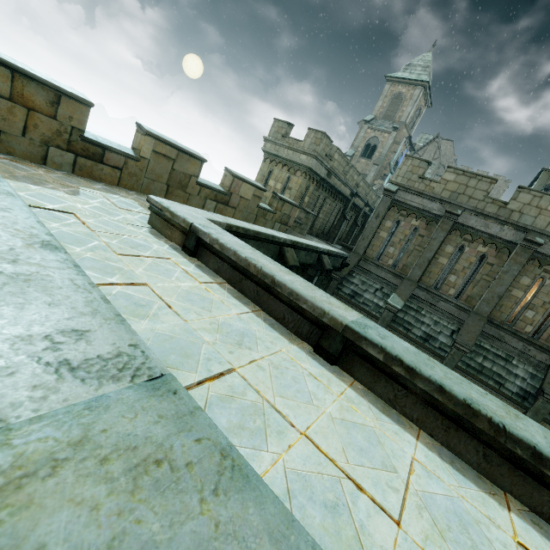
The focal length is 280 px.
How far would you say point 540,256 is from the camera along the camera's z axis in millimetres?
11719

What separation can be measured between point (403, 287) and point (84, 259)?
13.9 m

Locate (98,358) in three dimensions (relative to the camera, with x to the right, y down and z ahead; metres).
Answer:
(-0.83, 0.40, 1.30)

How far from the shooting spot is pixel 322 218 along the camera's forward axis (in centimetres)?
2141

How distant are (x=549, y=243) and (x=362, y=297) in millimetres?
7920

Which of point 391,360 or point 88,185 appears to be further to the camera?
point 88,185

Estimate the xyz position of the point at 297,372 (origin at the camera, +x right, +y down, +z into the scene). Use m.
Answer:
(0.25, 1.08, 3.04)

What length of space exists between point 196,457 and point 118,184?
29.0ft

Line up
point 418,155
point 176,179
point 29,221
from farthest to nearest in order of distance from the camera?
point 418,155
point 176,179
point 29,221

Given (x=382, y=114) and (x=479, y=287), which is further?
(x=382, y=114)

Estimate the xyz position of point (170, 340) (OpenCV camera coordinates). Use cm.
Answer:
(-98, 61, 257)

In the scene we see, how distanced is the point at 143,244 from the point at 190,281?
1229 millimetres

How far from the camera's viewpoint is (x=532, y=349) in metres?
11.8

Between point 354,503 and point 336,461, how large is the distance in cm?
28

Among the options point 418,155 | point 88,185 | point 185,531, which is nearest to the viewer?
point 185,531

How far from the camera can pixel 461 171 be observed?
43.2 feet

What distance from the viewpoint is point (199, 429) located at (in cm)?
119

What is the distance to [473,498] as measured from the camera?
240cm

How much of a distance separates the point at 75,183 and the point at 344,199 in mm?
19619

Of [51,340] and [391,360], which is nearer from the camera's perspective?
[51,340]

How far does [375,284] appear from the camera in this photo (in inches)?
592

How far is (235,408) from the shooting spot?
7.18 feet

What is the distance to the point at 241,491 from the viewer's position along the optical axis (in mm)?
1021
